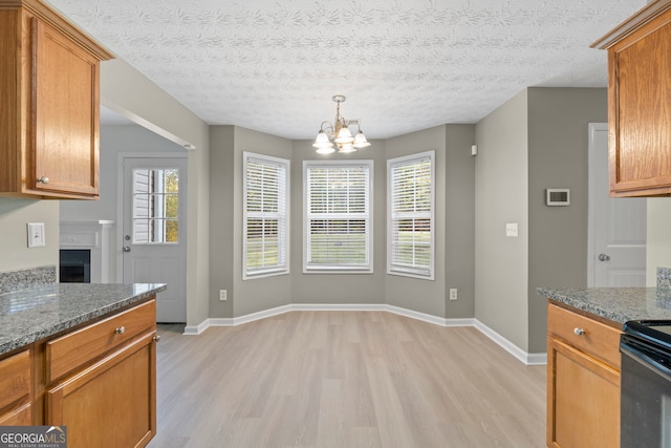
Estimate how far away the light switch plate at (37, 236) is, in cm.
197.6
